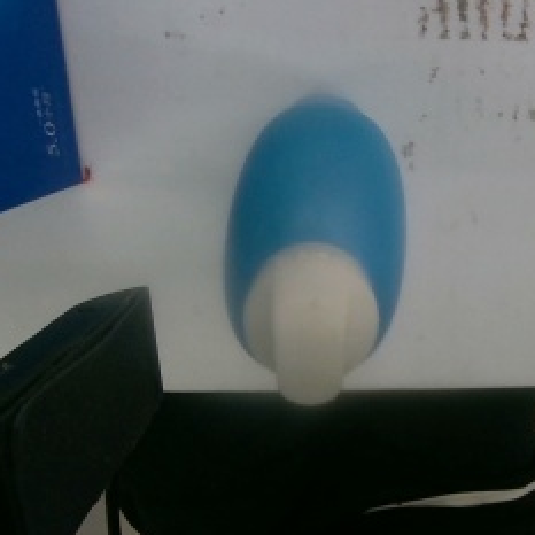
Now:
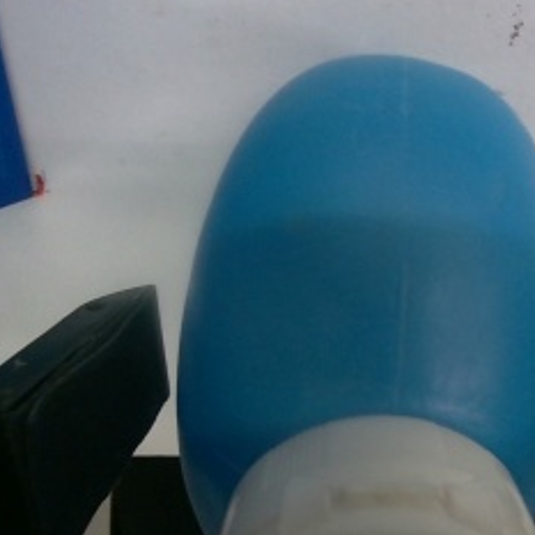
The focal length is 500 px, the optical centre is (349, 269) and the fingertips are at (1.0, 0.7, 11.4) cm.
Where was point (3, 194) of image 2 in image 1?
[60, 180]
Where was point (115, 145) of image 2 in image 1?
[147, 147]
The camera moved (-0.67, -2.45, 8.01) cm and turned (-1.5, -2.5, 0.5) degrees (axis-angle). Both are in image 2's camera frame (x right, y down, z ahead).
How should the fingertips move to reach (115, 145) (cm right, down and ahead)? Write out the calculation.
Same point in image 1: (147, 147)
Lens distortion: small
Without the rotation = (147, 147) rotated by (1.5, 2.5, -0.5) degrees = (170, 137)
Parallax in x = 170 - 115 = 55 px
Pixels from centre = 170 - 349 = -179 px
Depth = (focal length × move right - pixels from centre × move ahead) / parallax = (500 × (-0.67) - (-179) × 8.01) / 55 = (-335 - (-1433.79)) / 55 = 1098.79 / 55 = 20.0 cm
Right of the camera = (x - centre x) × depth / focal length = (115 - 349) × 20.0 / 500 = -9.4 cm
Down from the camera = (y - centre y) × depth / focal length = (145 - 269) × 20.0 / 500 = -5.0 cm
Offset = (right, down, depth) - fingertips = (-9.4, -5.0, 20.0) - (1.0, 0.7, 11.4) = (-10.4, -5.7, 8.6) cm
Between the fingers? no
